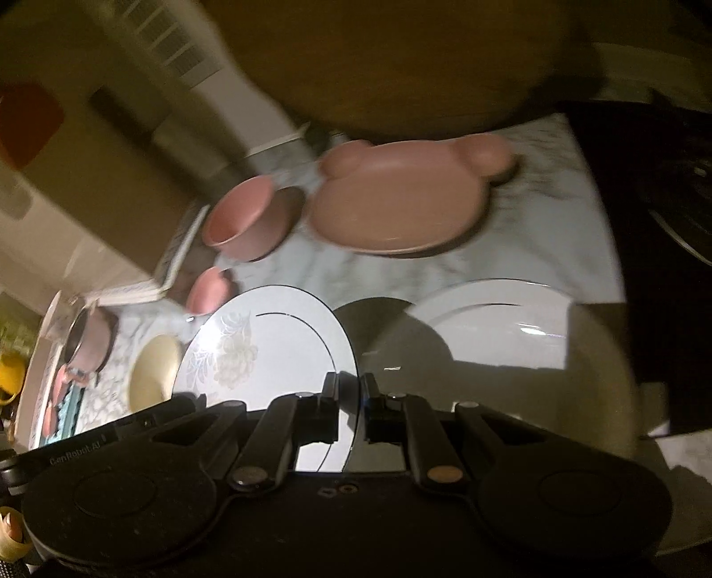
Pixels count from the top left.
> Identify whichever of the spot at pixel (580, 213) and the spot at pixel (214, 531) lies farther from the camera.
The spot at pixel (580, 213)
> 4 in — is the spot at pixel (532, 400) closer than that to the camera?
No
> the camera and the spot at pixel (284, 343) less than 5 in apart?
No
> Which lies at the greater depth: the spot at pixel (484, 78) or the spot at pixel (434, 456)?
The spot at pixel (484, 78)
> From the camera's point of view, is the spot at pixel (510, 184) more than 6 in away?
Yes
